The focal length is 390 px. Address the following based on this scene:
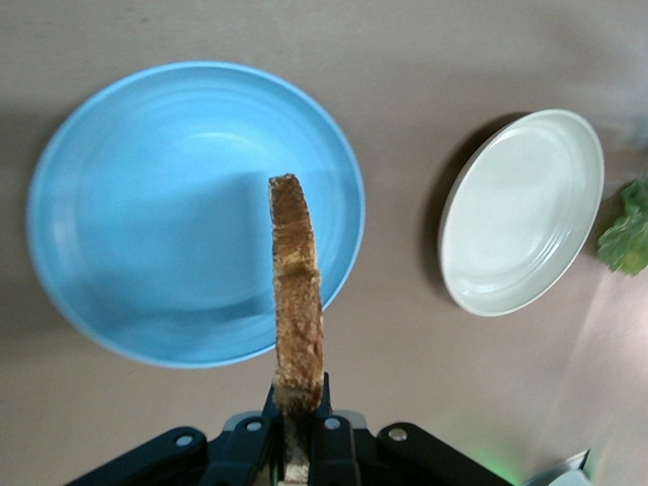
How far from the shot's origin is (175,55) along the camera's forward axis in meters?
0.224

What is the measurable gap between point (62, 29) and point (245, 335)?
8.32 inches

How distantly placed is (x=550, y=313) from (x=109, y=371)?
481 millimetres

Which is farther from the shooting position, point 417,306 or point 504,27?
point 417,306

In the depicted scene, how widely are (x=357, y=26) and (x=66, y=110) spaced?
185 millimetres

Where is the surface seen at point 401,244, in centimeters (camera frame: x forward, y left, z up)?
(34.5, -6.5, 0.2)

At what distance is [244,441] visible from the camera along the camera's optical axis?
0.109 metres

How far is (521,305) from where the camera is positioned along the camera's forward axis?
41.1 cm

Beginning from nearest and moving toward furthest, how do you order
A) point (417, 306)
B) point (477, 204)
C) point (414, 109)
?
point (414, 109) → point (477, 204) → point (417, 306)

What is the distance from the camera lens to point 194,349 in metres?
0.272

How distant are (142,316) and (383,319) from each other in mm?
209

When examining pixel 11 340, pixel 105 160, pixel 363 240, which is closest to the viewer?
pixel 105 160

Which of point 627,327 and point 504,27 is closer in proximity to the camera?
point 504,27

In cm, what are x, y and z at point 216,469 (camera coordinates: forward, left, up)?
(9.1, 2.6, -5.2)

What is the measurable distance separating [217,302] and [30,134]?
14.6 centimetres

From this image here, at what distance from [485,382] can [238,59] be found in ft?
1.474

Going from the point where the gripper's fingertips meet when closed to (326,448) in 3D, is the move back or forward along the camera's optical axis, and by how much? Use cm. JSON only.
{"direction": "back", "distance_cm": 6.2}

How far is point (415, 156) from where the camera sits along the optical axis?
0.318 meters

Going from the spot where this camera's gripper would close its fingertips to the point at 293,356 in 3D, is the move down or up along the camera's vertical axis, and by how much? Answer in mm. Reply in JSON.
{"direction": "up", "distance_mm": 27}

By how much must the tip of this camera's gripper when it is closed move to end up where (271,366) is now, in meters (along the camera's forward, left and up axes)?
(0.170, 0.037, -0.039)

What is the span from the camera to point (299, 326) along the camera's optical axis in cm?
12.9

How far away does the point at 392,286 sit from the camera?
1.176ft

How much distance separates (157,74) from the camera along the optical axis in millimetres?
204

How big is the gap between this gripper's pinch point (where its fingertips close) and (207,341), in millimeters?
135

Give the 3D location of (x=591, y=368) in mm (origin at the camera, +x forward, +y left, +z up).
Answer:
(592, -403, -184)

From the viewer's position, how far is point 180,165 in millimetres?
238

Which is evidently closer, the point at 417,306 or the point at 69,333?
the point at 69,333
